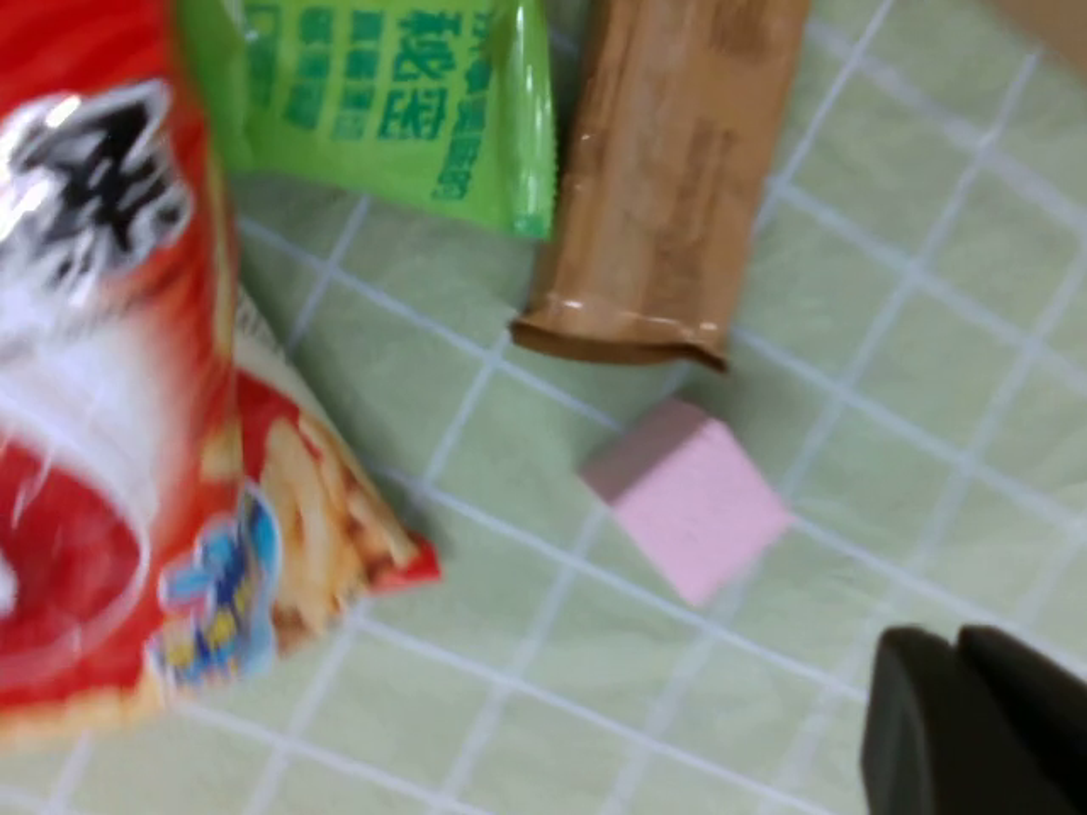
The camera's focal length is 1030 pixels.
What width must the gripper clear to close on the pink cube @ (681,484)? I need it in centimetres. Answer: 4.9
